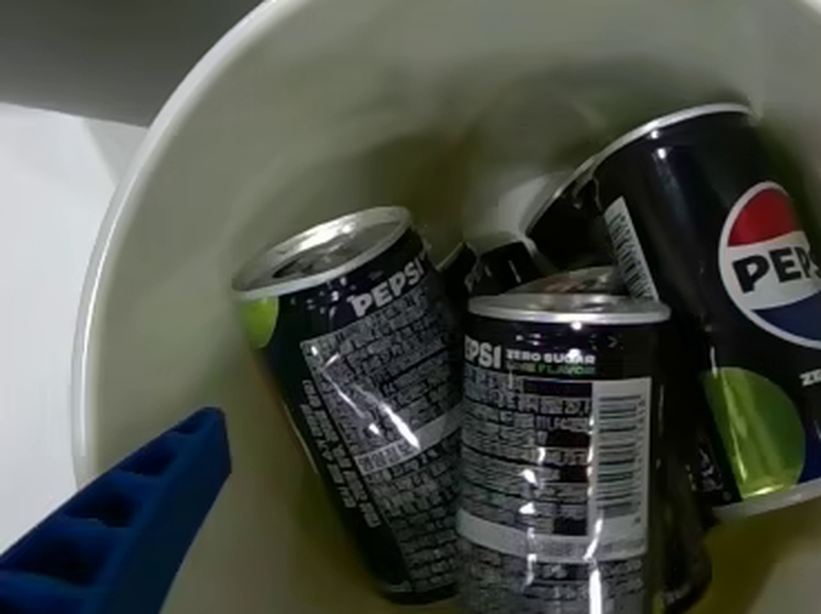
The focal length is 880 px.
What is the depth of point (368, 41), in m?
0.24
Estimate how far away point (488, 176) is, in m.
0.36
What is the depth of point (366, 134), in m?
0.28
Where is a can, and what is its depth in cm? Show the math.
Position in the image: (559, 519)
Edges: (459, 506), (659, 517)
Apparent span = √((659 − 459)² + (517 − 506)²) = 200 px
Real span ≈ 4.9 cm
Depth = focal length × real span / apparent span = 880 × 4.9 / 200 = 21.6 cm
